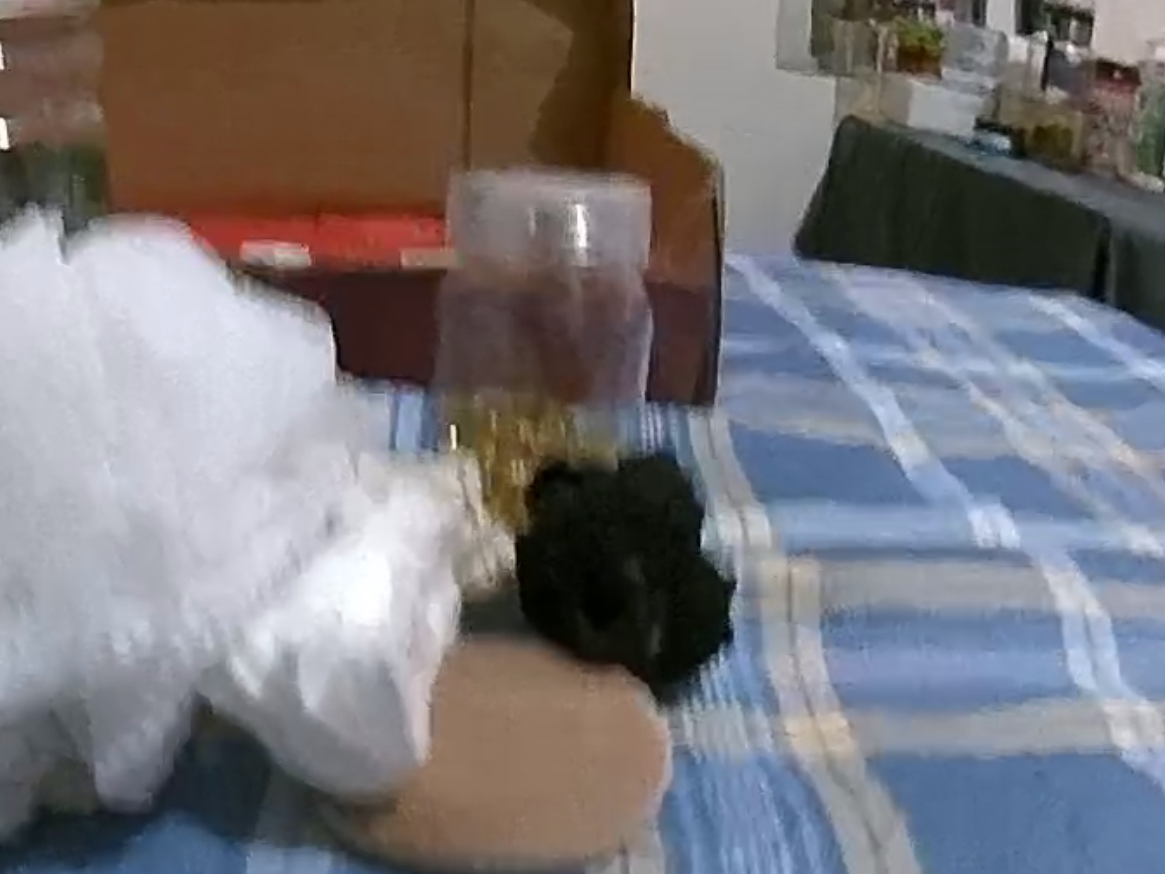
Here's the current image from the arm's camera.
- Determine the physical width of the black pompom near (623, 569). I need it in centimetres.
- I'd estimate 3.6 cm.
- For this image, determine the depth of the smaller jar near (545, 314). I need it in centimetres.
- Its depth is about 19.7 cm.
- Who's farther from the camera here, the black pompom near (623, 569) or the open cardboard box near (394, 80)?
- The open cardboard box is further.
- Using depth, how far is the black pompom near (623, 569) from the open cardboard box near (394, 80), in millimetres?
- Straight line: 413 mm.
